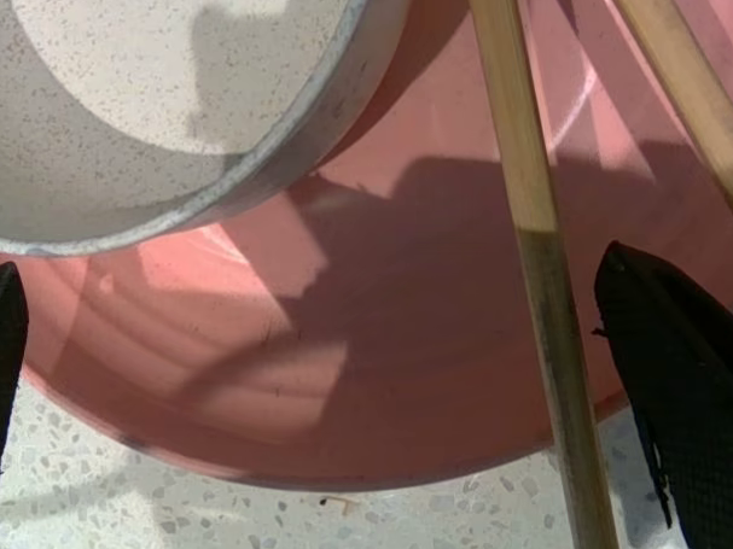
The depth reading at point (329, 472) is 15 cm.
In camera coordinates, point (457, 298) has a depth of 17 cm.
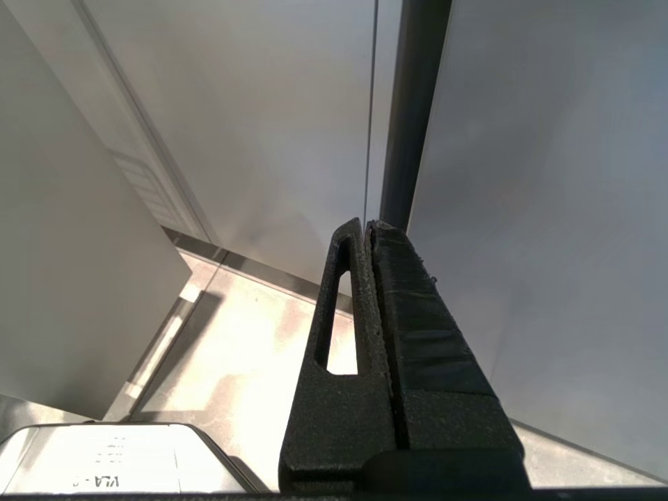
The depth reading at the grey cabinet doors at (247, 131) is 52 cm.
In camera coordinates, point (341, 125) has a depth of 45 cm.
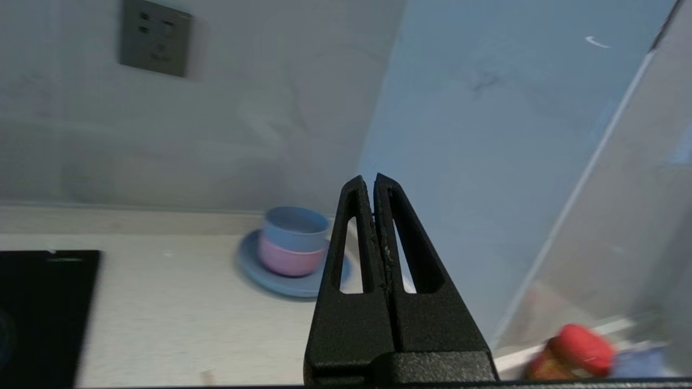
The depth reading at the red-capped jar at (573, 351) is 41 cm.
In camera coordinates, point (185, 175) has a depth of 64 cm.
